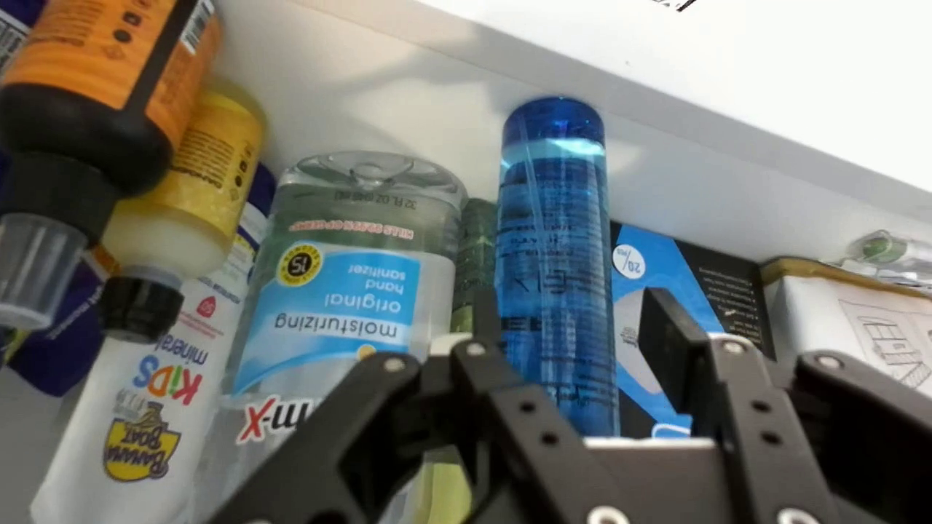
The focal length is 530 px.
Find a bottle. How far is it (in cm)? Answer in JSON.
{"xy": [551, 248], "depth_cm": 20.0}
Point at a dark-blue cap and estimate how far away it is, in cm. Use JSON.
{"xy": [555, 117], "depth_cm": 22.7}
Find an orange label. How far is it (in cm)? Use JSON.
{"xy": [85, 55], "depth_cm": 15.3}
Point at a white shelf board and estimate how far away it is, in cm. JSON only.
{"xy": [357, 89], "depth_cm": 23.3}
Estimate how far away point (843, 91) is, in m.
0.28
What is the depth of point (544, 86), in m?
0.23
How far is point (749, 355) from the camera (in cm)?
12.2
